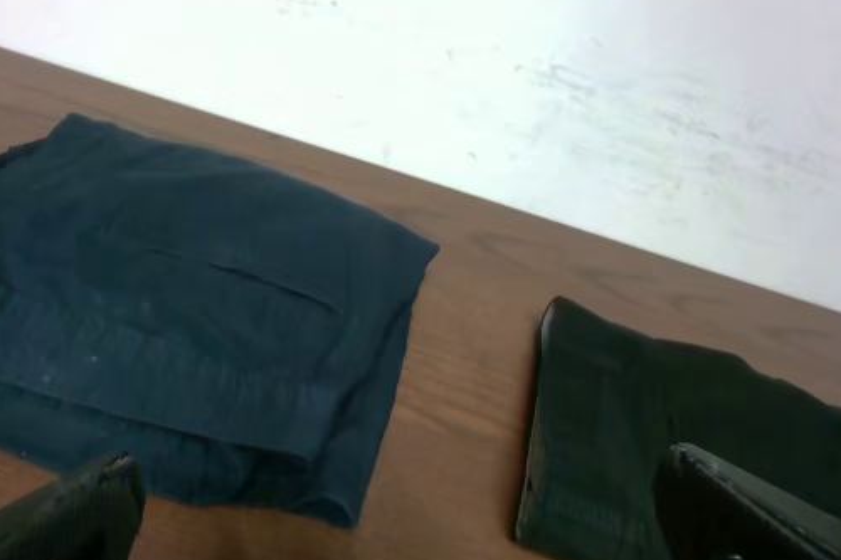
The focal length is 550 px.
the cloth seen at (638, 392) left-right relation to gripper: right
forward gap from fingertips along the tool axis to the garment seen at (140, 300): 17 cm
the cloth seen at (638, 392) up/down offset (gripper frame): down: 15 cm
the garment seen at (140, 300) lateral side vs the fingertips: left
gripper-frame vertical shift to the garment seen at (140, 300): down: 5 cm
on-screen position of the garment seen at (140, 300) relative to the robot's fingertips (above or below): above
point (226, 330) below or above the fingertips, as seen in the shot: above
